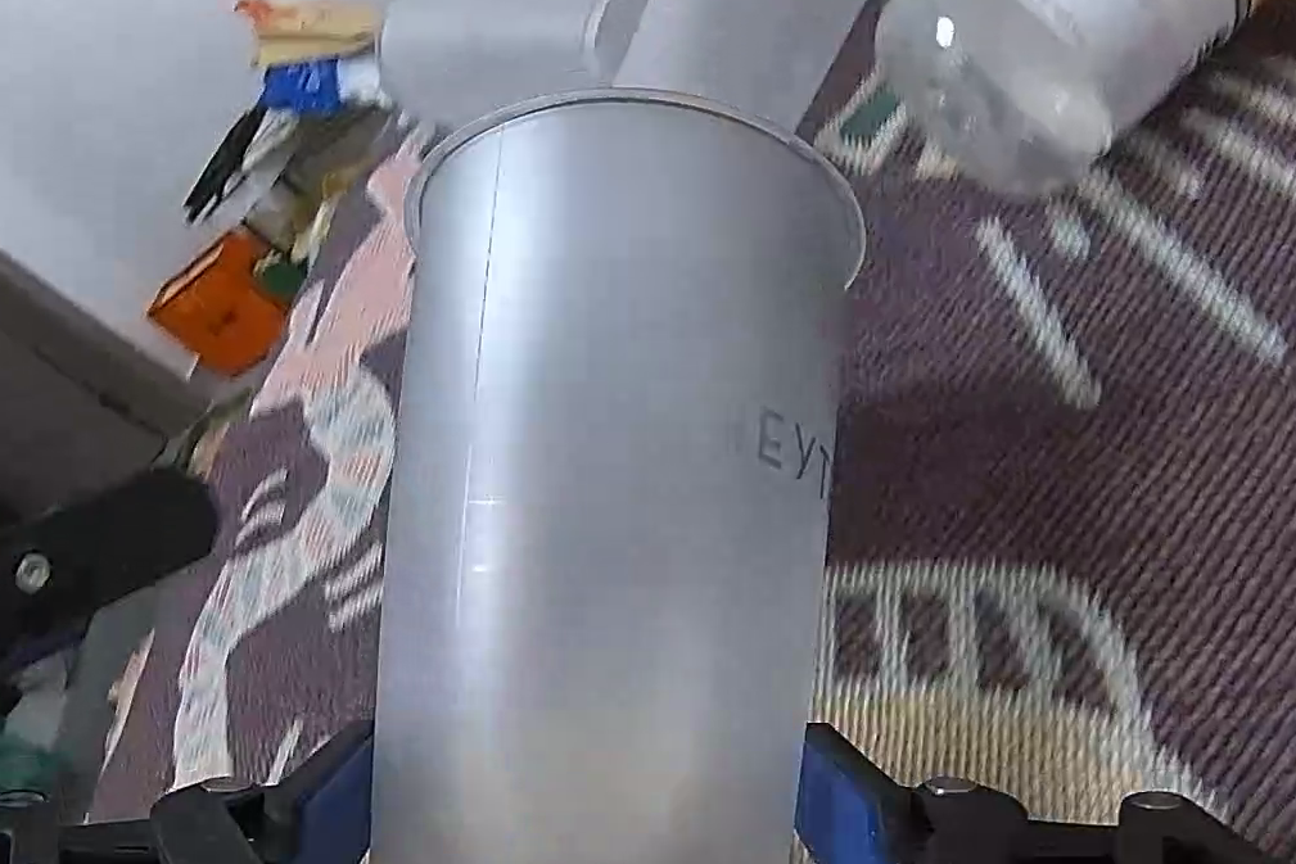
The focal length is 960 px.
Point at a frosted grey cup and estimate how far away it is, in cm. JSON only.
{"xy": [606, 537], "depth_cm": 11.2}
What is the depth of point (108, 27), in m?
1.776
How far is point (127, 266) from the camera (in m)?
2.442
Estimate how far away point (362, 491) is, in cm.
33.5
